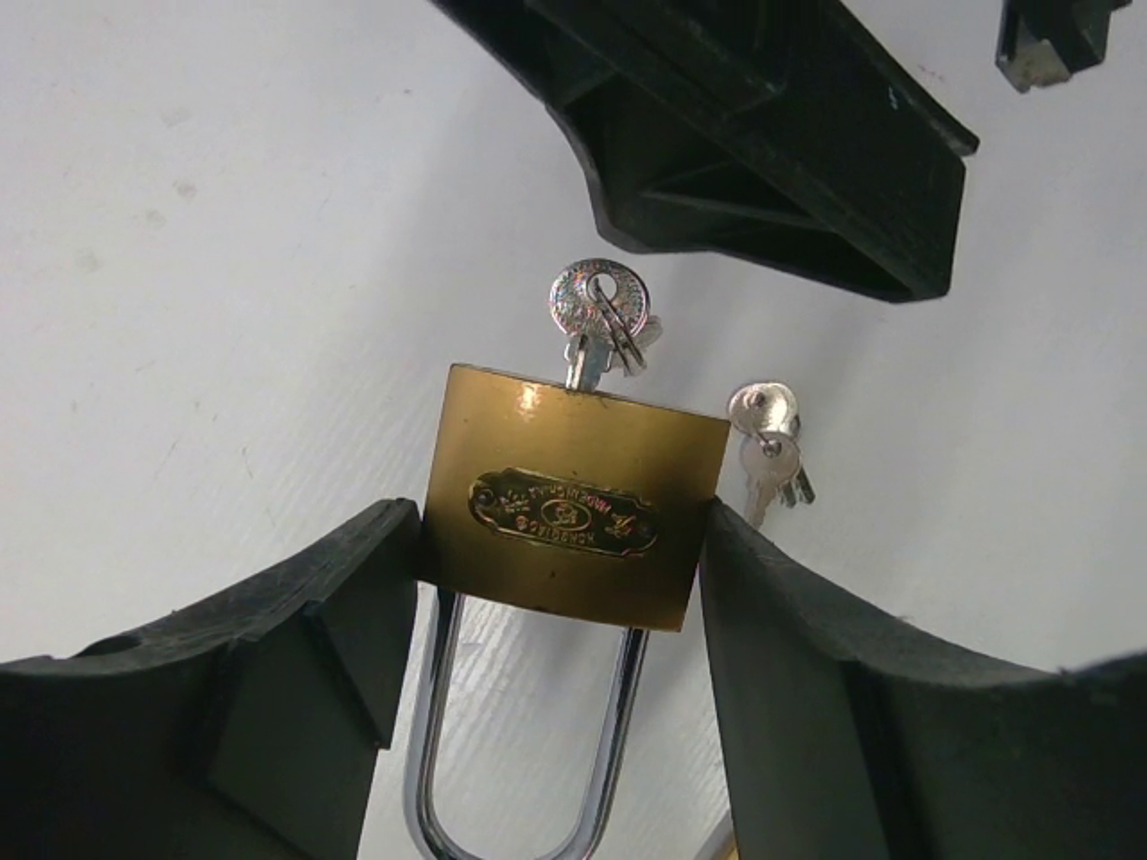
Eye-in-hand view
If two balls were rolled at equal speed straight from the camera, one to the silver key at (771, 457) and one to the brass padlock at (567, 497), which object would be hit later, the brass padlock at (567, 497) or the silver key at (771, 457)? the silver key
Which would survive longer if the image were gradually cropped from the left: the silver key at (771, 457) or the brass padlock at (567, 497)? the silver key
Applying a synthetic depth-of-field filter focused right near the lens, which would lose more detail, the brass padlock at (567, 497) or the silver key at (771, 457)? the silver key
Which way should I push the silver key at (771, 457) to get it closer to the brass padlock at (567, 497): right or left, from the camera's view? left
